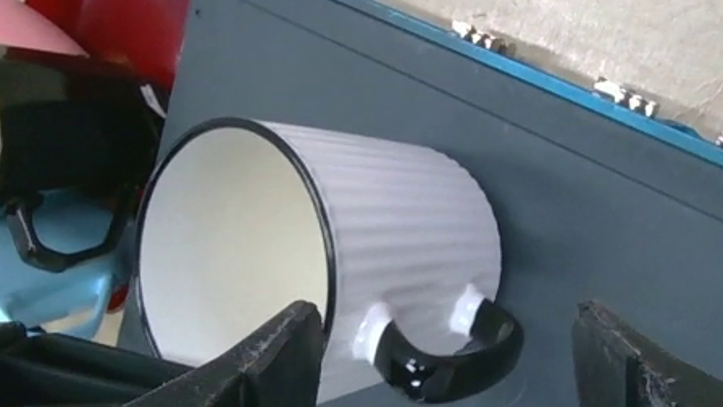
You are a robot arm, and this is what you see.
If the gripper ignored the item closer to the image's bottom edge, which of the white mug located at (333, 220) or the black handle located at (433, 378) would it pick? the white mug
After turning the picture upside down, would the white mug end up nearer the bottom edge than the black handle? yes
